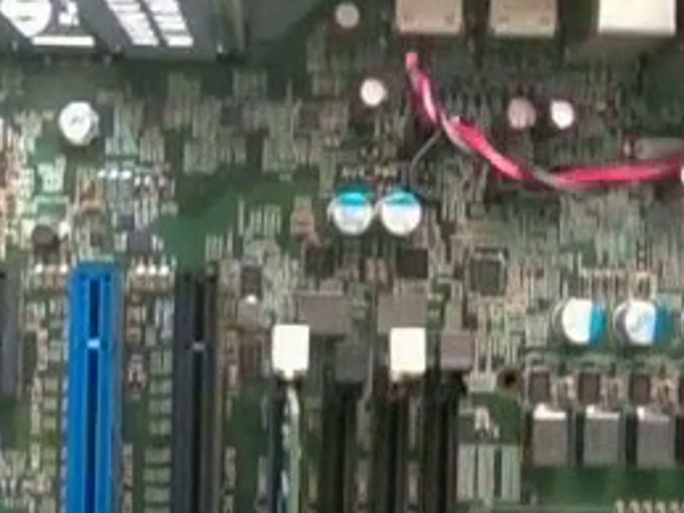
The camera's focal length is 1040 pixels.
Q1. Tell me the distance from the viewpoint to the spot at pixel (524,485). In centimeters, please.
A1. 21.3 cm

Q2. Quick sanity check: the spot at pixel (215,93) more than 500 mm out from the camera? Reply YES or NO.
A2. NO

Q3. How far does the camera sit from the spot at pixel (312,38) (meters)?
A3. 0.213 m

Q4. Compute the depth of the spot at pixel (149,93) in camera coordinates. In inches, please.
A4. 8.3 in

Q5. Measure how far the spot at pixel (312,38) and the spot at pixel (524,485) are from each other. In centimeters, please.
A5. 10.1 cm

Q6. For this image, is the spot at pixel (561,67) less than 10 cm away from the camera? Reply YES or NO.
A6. NO

